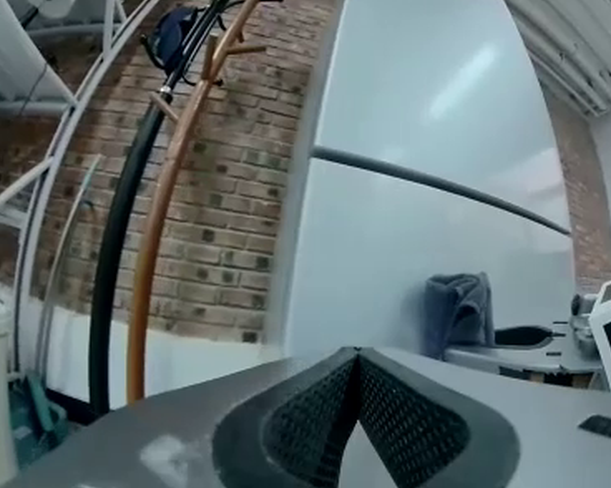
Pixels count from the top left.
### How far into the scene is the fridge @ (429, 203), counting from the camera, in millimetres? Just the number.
237

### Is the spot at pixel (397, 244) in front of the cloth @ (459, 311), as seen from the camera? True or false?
False.

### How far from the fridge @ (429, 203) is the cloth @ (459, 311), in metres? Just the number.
0.117

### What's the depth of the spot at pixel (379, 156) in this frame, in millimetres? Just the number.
234

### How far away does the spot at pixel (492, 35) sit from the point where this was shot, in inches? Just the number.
13.9

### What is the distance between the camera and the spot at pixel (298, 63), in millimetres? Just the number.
939

